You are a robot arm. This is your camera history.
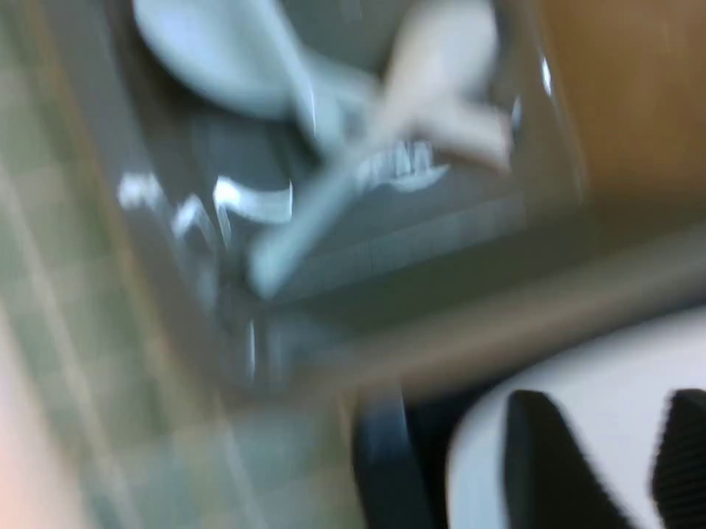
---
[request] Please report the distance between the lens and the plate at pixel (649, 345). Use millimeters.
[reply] From where the picture was taken, the plate at pixel (649, 345) is about 287 millimeters away.
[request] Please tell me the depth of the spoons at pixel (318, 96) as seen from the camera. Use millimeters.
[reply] The spoons at pixel (318, 96) appears at a camera distance of 248 millimeters.
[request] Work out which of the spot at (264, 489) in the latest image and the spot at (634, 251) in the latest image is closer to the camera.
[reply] Of the spot at (264, 489) in the latest image and the spot at (634, 251) in the latest image, nearest the camera position is the spot at (634, 251) in the latest image.
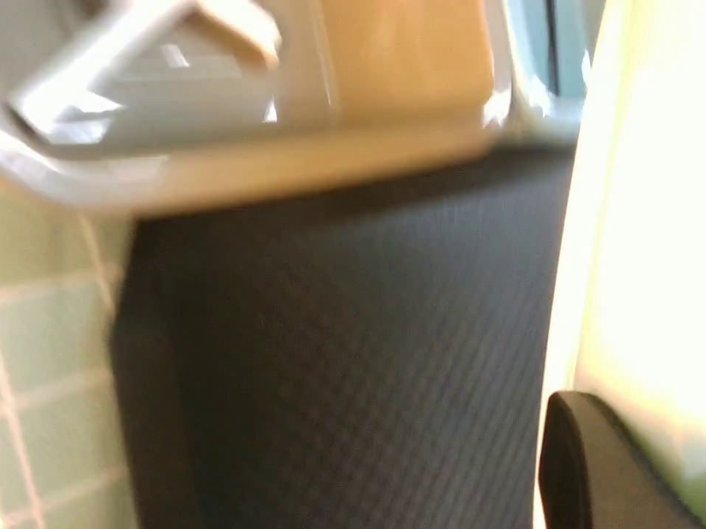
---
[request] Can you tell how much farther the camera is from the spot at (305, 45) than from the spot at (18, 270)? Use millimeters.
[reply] The spot at (305, 45) is more remote from the camera than the spot at (18, 270) by 85 millimeters.
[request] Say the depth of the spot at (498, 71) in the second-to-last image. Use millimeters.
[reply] Looking through the camera, the spot at (498, 71) in the second-to-last image is about 279 millimeters away.
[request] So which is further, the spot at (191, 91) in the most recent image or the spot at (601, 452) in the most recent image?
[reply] Of the spot at (191, 91) in the most recent image and the spot at (601, 452) in the most recent image, the more distant from the viewpoint is the spot at (191, 91) in the most recent image.
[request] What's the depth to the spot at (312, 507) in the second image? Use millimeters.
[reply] The camera is separated from the spot at (312, 507) in the second image by 335 millimeters.
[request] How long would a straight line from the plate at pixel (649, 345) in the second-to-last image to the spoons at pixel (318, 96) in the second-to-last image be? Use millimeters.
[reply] The distance from the plate at pixel (649, 345) in the second-to-last image to the spoons at pixel (318, 96) in the second-to-last image is 175 millimeters.
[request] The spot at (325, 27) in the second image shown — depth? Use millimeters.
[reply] The spot at (325, 27) in the second image shown lies at roughly 354 millimeters from the camera.
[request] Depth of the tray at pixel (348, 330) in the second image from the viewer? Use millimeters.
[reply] The tray at pixel (348, 330) in the second image appears at a camera distance of 358 millimeters.
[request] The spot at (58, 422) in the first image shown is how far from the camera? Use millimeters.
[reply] The spot at (58, 422) in the first image shown lies at roughly 241 millimeters from the camera.
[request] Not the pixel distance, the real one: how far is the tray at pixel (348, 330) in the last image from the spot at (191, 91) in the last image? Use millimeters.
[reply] The vector from the tray at pixel (348, 330) in the last image to the spot at (191, 91) in the last image has a length of 145 millimeters.
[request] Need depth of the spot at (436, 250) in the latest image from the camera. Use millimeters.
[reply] Relative to the camera, the spot at (436, 250) in the latest image sits at a depth of 400 millimeters.
